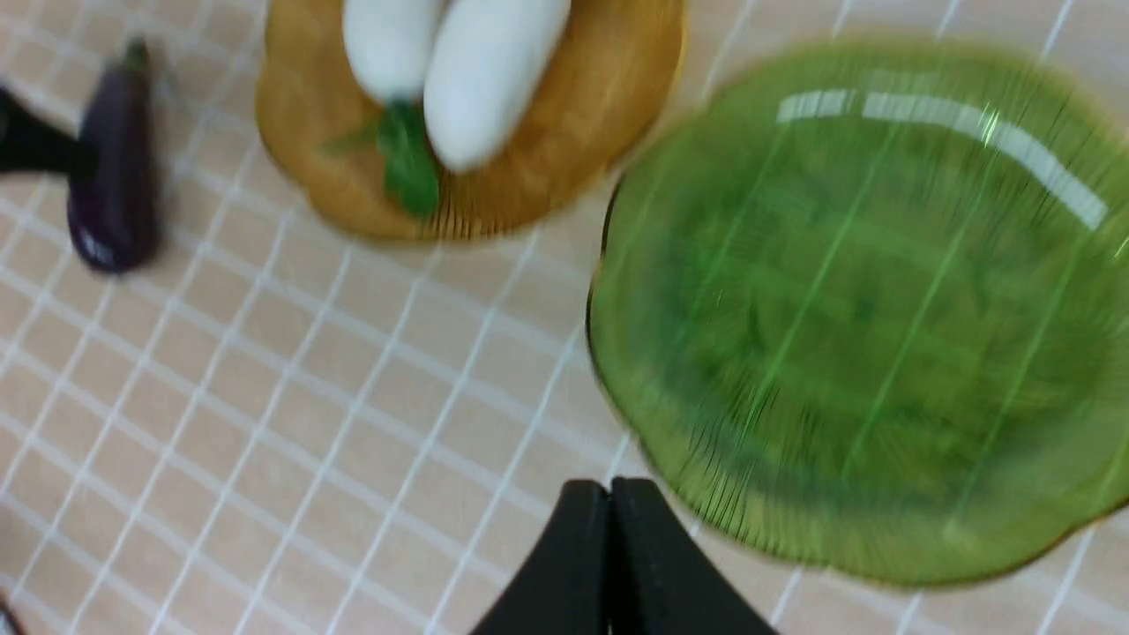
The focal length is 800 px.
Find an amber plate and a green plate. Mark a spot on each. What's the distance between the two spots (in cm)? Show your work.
Amber plate: pixel (617, 115), depth ≈ 42.1 cm
Green plate: pixel (864, 308), depth ≈ 37.3 cm
Offset in the image plane ≈ 15.3 cm
Depth offset = 42.1 - 37.3 = 4.8 cm
Distance = √(offset in the image plane² + depth offset²) = √(15.3² + 4.8²) = 16.0 cm
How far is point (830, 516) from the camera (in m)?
0.349
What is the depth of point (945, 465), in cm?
35.0
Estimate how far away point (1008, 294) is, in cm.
35.7
